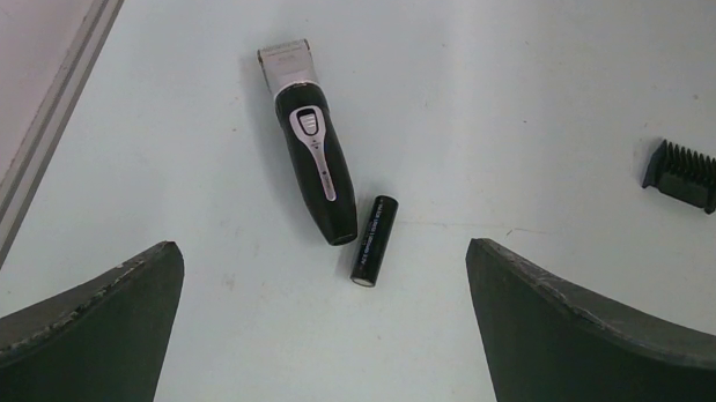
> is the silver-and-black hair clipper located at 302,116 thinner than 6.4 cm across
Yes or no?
yes
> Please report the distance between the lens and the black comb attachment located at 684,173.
Along the camera's viewing axis, the black comb attachment located at 684,173 is 37.3 cm out.
